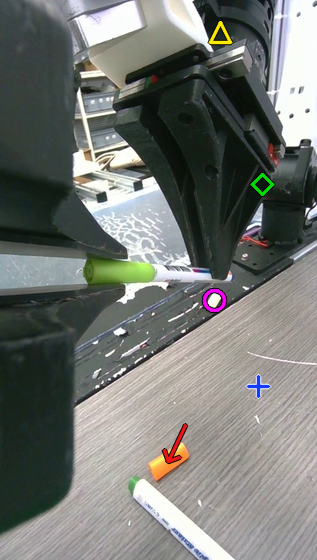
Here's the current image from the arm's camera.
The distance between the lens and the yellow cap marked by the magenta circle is 0.362 m.
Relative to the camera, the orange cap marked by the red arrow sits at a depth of 0.214 m.
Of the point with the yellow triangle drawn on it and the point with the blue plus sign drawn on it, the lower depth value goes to the point with the yellow triangle drawn on it.
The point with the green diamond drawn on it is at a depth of 0.192 m.
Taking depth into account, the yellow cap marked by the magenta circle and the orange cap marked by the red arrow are 0.194 m apart.
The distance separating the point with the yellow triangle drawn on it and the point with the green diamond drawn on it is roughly 0.088 m.
